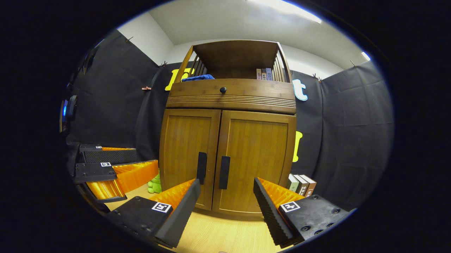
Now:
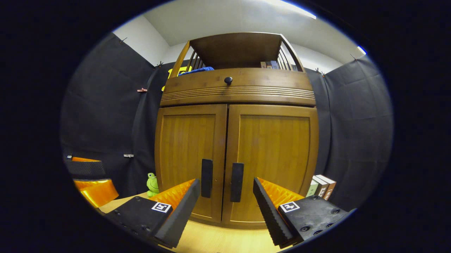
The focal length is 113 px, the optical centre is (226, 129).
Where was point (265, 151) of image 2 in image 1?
[248, 149]
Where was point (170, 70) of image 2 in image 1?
[173, 71]
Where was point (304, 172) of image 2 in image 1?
[281, 169]
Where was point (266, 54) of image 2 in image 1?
[263, 61]
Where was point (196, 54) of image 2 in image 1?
[199, 58]
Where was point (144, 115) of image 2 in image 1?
[147, 112]
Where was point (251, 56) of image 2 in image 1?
[249, 62]
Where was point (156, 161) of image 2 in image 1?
[161, 152]
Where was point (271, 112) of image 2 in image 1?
[255, 118]
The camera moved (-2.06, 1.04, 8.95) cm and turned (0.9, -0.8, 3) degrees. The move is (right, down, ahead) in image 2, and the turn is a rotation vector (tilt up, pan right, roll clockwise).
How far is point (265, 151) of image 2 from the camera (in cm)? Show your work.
Same point in image 1: (248, 149)
Lens distortion: too large to triangulate
Depth by eye: about 29.1 cm
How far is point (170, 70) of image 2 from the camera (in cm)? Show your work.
Same point in image 1: (173, 71)
Lens distortion: too large to triangulate
Depth by eye: about 87.8 cm
